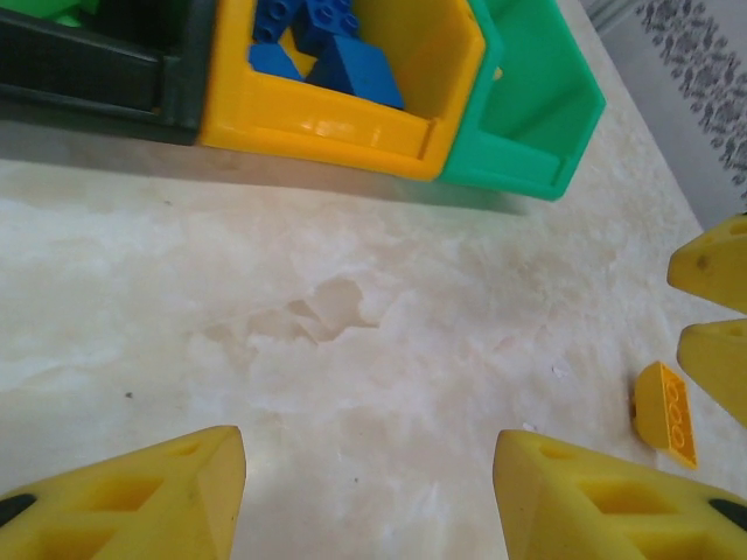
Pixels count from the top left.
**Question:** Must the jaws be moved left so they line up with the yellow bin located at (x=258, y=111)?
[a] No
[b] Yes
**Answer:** b

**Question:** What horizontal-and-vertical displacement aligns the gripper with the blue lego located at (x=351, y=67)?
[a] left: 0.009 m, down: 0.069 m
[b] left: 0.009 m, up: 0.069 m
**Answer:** b

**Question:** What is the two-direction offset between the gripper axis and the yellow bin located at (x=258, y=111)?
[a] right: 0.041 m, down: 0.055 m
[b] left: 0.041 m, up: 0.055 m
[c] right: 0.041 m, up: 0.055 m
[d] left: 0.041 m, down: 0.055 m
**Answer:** b

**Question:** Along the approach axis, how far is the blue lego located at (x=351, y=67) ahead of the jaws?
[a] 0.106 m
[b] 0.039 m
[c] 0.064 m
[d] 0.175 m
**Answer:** d

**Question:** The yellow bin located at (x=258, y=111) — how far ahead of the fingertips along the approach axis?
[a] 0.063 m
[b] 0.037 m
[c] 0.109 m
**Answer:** c

